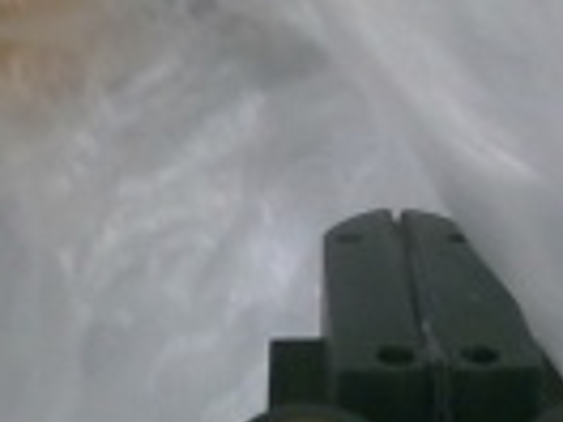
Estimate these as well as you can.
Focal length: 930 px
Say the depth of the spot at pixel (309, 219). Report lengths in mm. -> Approximately 145 mm.
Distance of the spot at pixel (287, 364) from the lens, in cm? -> About 9 cm.
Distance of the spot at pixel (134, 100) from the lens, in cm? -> I'd estimate 15 cm.
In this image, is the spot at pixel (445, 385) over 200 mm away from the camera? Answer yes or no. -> no
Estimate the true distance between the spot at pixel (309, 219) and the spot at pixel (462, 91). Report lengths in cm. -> Just about 3 cm.
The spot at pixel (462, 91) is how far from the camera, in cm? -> The spot at pixel (462, 91) sits about 14 cm away.
